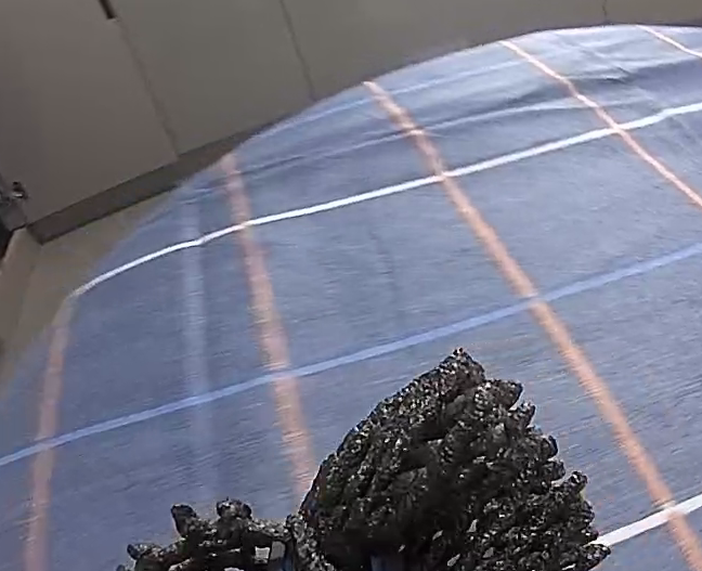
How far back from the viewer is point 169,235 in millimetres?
307

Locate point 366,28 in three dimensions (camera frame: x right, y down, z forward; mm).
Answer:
(43, -661, 1628)

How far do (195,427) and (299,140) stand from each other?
0.609ft

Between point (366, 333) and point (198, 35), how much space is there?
1504 millimetres

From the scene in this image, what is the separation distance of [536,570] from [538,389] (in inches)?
3.51

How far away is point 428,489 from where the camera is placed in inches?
4.29

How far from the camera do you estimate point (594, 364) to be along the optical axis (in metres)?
0.202

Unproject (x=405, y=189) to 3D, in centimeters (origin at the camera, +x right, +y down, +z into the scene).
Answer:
(2.4, -4.3, 29.6)

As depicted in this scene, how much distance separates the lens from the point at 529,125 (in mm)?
317

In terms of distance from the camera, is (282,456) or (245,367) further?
(245,367)

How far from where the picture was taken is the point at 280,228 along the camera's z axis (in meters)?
0.291

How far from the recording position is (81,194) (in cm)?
170.5

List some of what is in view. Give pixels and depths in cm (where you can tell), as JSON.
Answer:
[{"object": "blue checked tablecloth", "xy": [544, 207], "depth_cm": 26.8}, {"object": "black mesh scrubber", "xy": [436, 500]}]

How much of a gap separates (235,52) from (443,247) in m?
1.486

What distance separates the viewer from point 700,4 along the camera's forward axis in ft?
5.674

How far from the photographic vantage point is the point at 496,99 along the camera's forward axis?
341 millimetres

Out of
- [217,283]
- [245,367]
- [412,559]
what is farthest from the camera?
[217,283]

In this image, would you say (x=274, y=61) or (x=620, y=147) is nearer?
(x=620, y=147)
